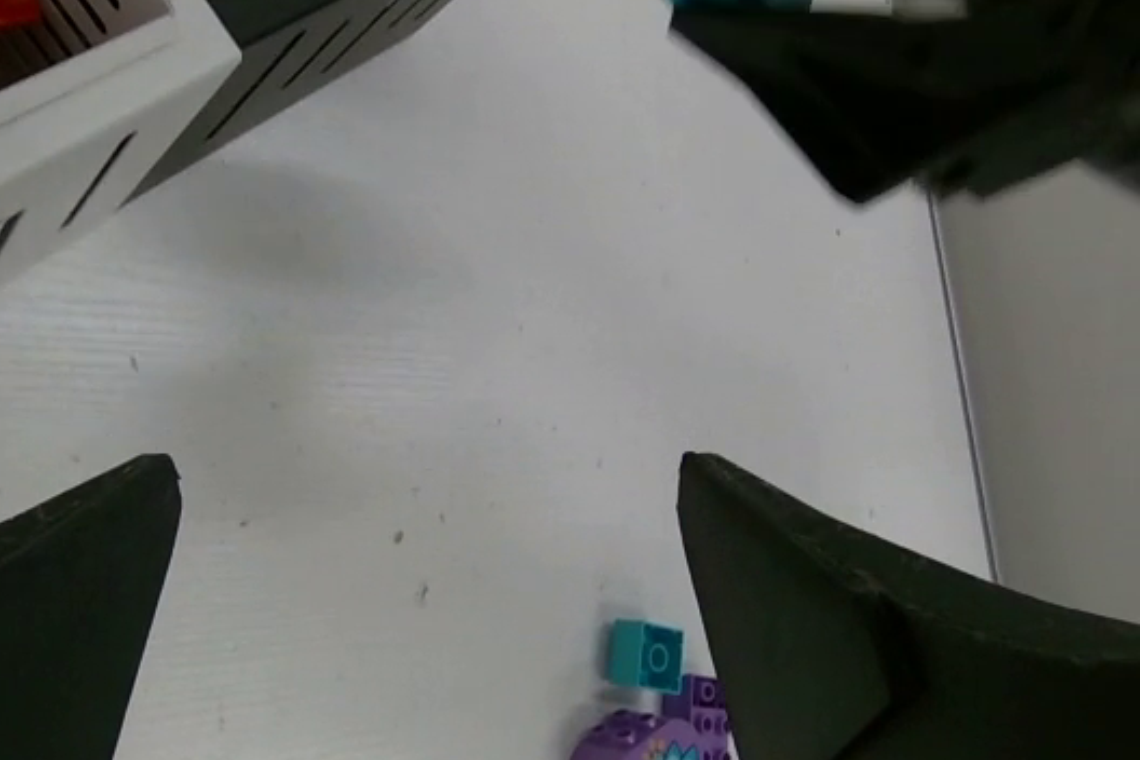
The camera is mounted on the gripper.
Give your best guess for how wide the small teal brick at (644, 650) is. (in cm) -> 4.0
distance camera the small teal brick at (644, 650)
(in cm) -> 41.4
I want the one farther from the camera, the purple brick at (707, 715) or the white container. -> purple brick
